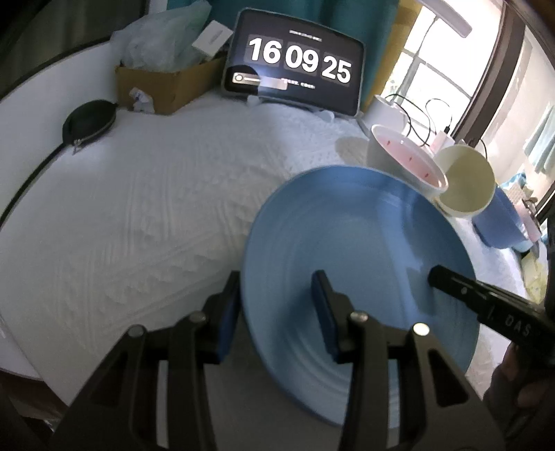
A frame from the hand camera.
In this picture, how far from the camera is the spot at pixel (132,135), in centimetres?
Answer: 20.1 cm
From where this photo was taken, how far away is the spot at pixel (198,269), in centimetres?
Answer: 13.2 cm
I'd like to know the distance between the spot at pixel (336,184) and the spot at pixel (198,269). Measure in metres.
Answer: 0.122 m
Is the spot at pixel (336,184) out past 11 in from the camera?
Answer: No
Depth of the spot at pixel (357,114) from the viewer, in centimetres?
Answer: 38.0 cm
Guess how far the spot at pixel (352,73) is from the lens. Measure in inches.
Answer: 12.0 in
